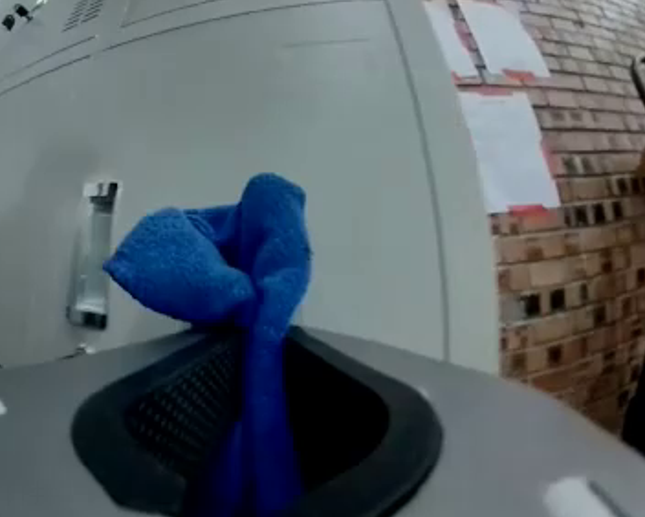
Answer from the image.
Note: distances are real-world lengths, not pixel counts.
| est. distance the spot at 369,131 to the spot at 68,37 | 0.366 m |
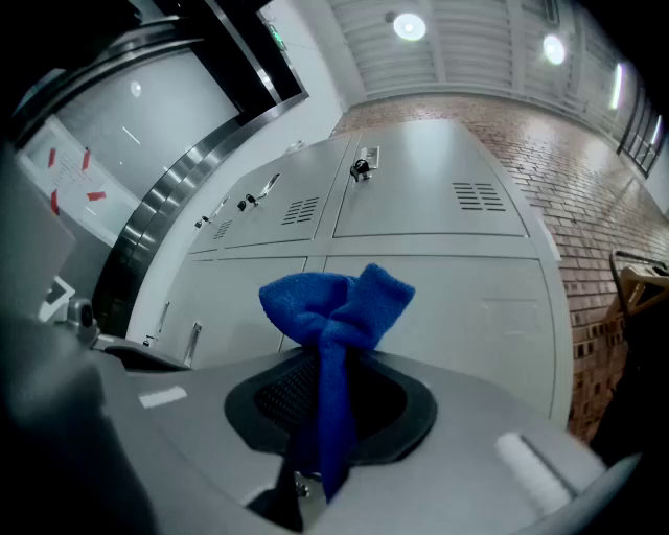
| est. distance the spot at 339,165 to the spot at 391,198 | 0.184 m |
